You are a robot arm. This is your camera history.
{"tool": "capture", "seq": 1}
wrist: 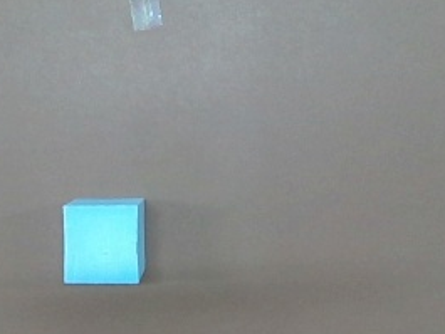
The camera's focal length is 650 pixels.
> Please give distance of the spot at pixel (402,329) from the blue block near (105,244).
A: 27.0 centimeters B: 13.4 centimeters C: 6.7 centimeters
A
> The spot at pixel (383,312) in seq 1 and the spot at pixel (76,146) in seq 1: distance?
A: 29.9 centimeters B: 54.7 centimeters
A
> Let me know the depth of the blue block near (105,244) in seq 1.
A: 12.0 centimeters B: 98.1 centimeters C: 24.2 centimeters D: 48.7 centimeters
D
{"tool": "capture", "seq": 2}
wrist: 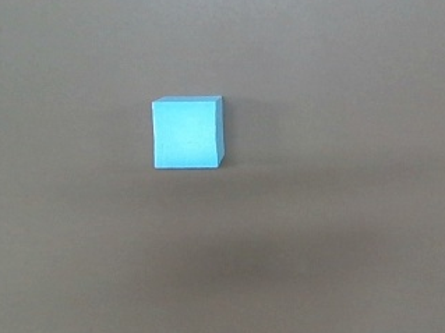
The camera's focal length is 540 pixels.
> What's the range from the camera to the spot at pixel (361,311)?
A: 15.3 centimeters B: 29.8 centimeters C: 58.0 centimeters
C
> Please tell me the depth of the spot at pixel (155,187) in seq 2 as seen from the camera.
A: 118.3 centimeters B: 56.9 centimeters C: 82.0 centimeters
B
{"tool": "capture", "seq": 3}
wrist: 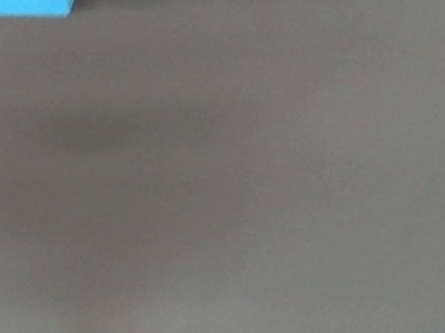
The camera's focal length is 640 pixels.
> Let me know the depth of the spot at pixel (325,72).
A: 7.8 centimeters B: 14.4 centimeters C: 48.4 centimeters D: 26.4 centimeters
C
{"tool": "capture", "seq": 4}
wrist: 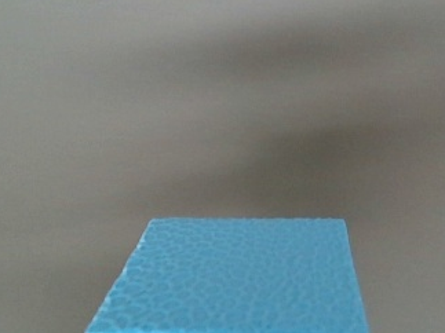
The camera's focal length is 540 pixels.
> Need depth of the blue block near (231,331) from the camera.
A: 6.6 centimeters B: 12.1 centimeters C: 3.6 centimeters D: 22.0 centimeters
B
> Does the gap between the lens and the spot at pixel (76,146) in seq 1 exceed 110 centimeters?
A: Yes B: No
B
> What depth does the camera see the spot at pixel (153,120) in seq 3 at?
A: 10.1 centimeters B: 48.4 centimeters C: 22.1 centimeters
B
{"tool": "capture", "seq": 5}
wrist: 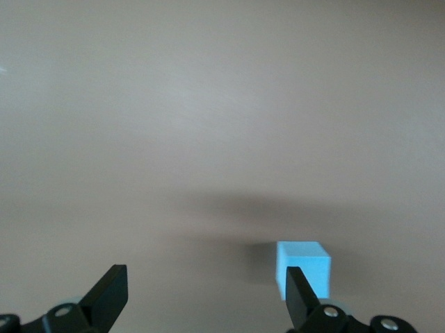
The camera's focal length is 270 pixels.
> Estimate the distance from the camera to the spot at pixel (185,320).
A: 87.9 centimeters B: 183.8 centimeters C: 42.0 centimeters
C
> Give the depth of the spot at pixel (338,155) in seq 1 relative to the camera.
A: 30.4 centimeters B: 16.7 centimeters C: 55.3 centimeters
C
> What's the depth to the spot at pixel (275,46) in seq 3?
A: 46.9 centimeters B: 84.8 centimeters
A
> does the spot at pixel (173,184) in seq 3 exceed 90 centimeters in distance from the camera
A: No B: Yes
A
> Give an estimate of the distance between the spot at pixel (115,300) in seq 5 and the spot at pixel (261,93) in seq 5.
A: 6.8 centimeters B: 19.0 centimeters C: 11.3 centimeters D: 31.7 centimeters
D
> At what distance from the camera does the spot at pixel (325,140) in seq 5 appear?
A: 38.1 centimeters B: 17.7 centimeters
A
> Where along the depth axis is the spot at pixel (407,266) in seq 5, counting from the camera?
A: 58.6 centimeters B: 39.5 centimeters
B
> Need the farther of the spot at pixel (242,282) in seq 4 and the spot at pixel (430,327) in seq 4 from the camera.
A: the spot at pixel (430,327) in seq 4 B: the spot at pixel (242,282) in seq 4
A
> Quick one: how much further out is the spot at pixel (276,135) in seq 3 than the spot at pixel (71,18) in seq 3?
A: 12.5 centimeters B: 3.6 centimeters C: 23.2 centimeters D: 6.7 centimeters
D
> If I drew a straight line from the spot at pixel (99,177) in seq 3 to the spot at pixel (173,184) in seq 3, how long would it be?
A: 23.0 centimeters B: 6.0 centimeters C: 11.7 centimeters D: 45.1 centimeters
B
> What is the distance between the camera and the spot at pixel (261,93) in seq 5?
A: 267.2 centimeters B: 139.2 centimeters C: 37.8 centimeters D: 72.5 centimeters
C
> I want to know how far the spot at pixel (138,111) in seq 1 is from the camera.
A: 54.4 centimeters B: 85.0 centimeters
A
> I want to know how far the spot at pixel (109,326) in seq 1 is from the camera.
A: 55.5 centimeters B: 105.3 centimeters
A
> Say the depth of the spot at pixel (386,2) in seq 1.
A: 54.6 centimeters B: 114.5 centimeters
A
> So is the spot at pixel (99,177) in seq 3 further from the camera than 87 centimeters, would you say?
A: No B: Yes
A
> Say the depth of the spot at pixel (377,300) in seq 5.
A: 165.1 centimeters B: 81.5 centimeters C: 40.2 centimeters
C
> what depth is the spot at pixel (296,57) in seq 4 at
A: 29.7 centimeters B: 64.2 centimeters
A
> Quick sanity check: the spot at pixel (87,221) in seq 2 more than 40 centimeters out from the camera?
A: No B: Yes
B
